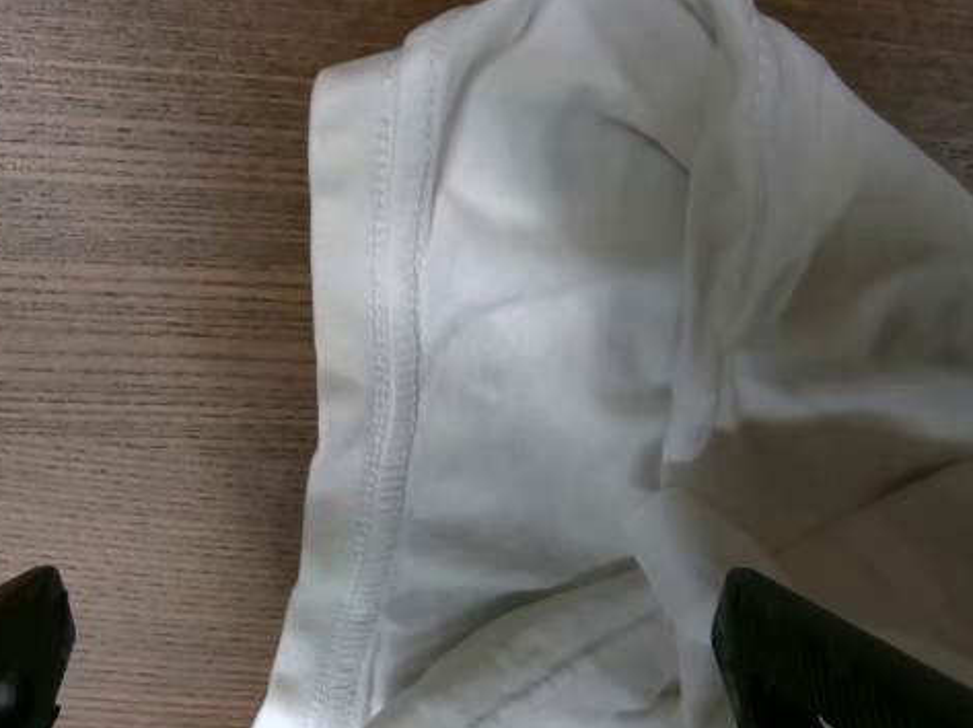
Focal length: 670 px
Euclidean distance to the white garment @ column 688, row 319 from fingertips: 8cm
